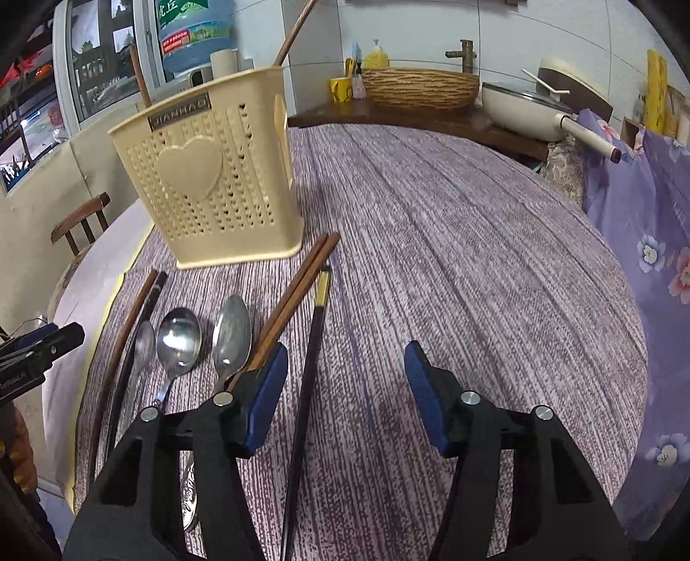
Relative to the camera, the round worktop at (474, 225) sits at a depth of 24 centimeters.
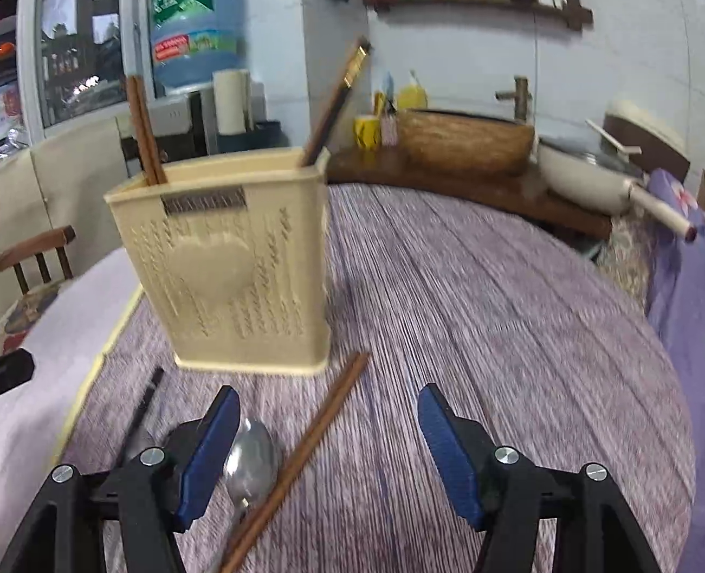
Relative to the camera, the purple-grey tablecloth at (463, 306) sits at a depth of 32 centimeters.
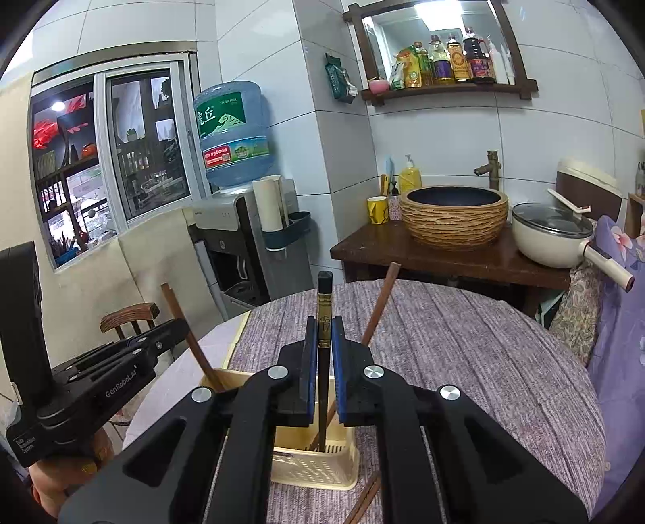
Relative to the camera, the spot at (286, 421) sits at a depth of 7 centimeters.
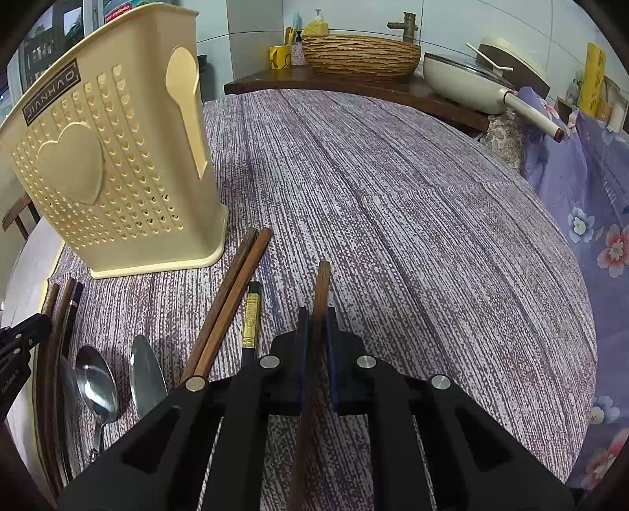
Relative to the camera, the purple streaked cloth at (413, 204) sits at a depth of 19 centimeters.
